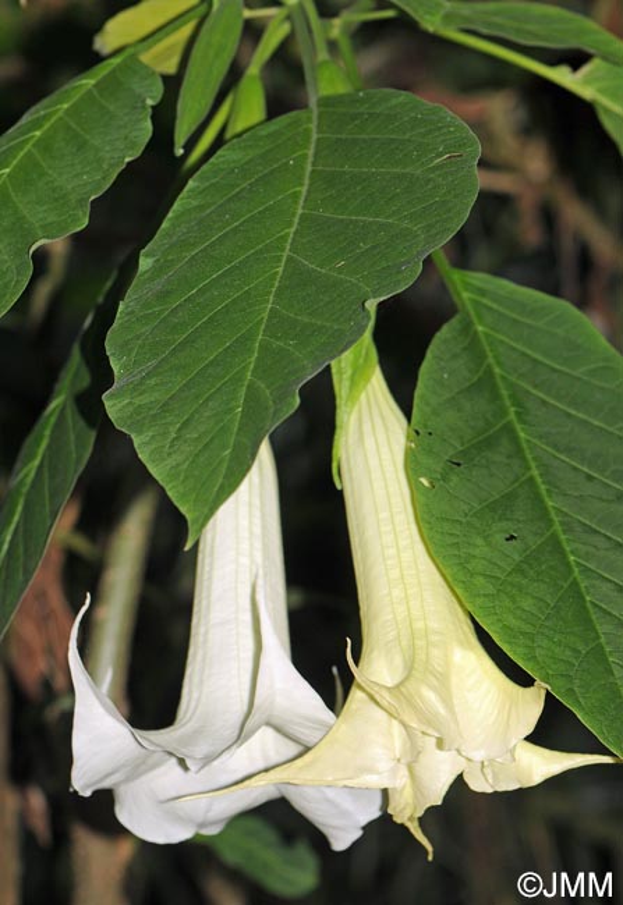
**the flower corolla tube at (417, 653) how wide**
approx. 0.131 m

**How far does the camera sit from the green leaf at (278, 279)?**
approx. 0.786 m

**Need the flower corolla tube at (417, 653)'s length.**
approx. 0.230 m

